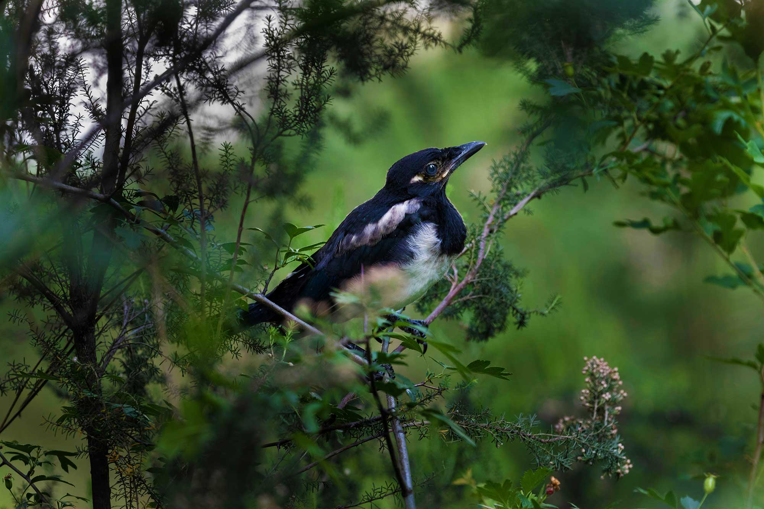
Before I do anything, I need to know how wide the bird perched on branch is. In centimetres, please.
Around 9.0 centimeters.
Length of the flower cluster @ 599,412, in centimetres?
Around 7.7 centimeters.
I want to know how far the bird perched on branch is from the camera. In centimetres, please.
Around 68.3 centimeters.
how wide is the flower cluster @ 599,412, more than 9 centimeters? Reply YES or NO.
NO.
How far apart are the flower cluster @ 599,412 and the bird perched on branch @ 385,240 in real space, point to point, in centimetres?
Around 22.9 centimeters.
